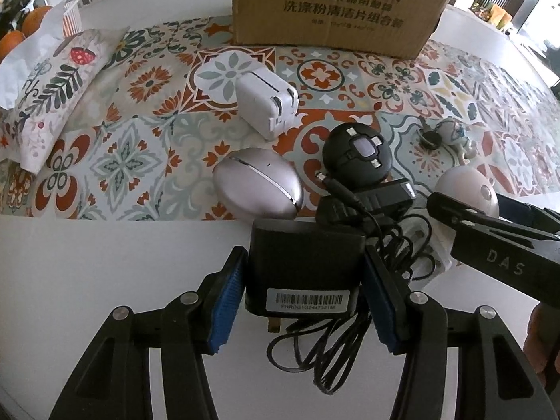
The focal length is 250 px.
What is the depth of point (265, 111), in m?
0.164
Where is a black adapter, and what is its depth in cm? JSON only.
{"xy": [302, 268], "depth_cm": 10.0}
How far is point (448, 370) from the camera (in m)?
0.140
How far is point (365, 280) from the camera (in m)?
0.101
